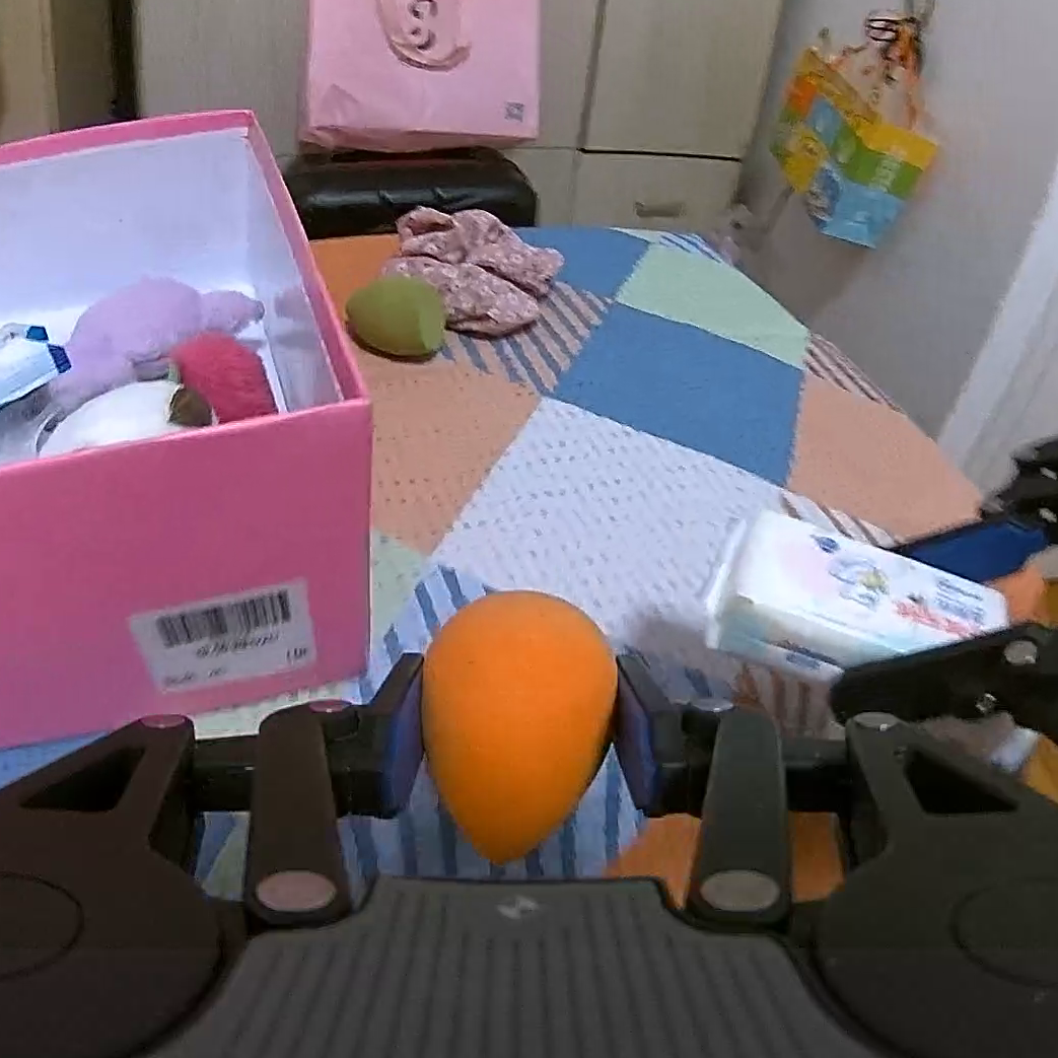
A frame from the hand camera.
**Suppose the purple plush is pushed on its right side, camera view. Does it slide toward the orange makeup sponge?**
no

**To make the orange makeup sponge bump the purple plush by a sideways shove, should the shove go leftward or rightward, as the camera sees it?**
leftward

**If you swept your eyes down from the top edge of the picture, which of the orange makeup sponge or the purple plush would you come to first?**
the purple plush

